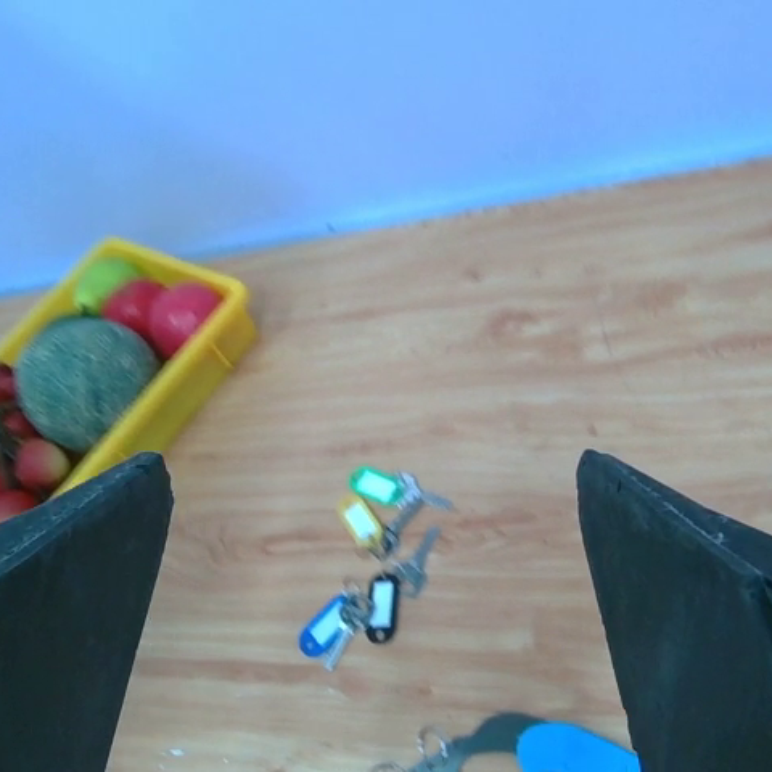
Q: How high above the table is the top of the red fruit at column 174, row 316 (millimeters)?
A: Its top is 75 mm up.
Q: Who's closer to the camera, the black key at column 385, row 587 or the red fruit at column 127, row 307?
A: The black key, it seems.
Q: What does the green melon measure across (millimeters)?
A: It measures about 109 mm.
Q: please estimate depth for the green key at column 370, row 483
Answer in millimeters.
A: The depth is 527 mm.
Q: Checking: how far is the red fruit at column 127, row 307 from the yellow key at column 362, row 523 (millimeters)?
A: Roughly 321 mm.
